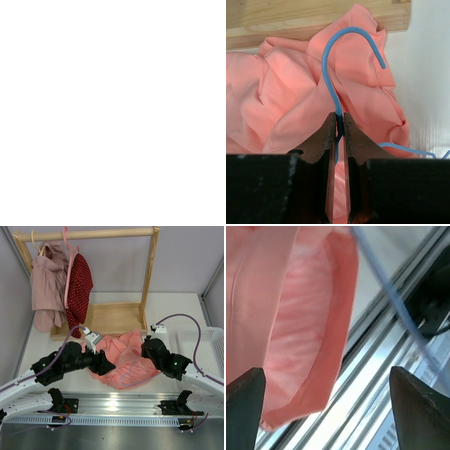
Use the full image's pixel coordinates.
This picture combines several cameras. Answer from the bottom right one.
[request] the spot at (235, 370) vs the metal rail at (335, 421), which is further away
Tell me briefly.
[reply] The metal rail at (335, 421), I'd say.
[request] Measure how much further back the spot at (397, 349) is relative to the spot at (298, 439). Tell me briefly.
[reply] Estimated 9.9cm.
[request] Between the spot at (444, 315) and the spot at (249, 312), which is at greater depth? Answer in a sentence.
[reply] The more distant is the spot at (444, 315).
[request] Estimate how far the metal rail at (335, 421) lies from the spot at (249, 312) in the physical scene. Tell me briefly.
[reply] Estimated: 20.7cm.
